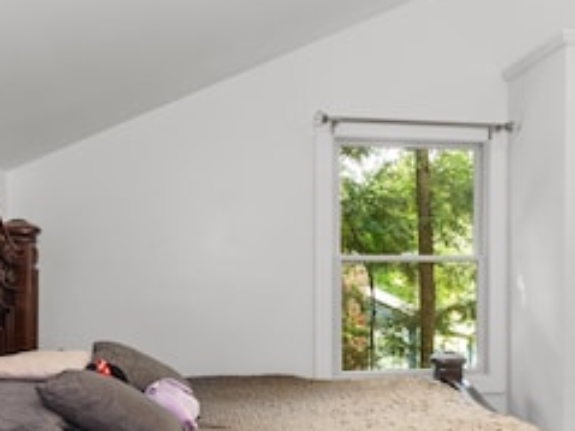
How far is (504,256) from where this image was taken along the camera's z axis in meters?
4.43

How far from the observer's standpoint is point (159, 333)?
4172mm

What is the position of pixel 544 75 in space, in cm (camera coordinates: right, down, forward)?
(129, -68, 409)

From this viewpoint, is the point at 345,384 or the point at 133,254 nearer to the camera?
the point at 345,384

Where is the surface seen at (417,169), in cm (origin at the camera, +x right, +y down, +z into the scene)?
(72, -24, 451)

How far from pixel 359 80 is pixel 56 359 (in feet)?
7.91

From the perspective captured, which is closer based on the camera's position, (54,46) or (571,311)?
(54,46)

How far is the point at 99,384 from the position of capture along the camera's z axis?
2.12 metres

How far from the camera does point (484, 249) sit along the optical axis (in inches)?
177

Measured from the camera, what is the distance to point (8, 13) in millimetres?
2342

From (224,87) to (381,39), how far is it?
0.87 metres

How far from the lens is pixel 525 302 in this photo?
13.8ft

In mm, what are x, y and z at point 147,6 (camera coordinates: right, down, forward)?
(-441, -662, 2796)

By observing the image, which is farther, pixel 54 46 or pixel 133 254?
pixel 133 254

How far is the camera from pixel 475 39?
451cm

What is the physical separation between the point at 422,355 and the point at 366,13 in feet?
5.97

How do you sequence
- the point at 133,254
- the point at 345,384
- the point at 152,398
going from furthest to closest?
the point at 133,254
the point at 345,384
the point at 152,398

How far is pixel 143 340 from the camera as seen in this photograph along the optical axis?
4162 millimetres

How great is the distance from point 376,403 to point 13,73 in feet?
5.57

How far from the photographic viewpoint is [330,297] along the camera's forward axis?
4.28 meters

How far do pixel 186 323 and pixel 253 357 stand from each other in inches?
15.3

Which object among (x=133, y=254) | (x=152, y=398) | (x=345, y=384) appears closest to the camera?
(x=152, y=398)

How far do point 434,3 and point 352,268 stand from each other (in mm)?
1481
